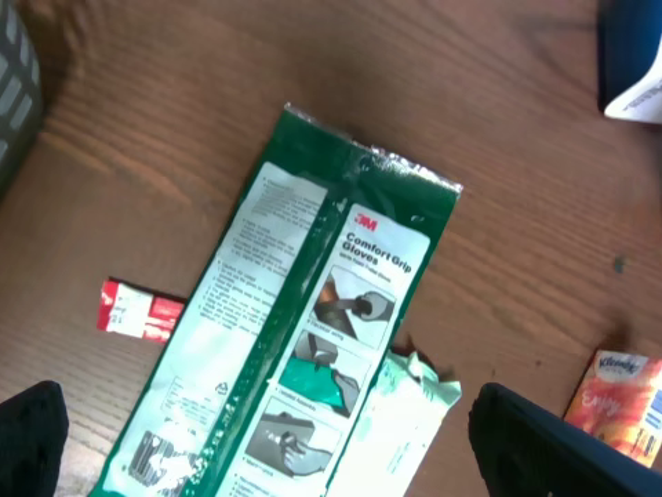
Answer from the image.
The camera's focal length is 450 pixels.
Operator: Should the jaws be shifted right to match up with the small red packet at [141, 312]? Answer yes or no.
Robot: No
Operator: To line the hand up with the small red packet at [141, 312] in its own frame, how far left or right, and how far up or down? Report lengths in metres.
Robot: 0.086m left / 0.103m down
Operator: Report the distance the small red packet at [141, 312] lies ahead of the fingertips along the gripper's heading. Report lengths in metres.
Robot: 0.188m
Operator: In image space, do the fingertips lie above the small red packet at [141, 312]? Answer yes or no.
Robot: No
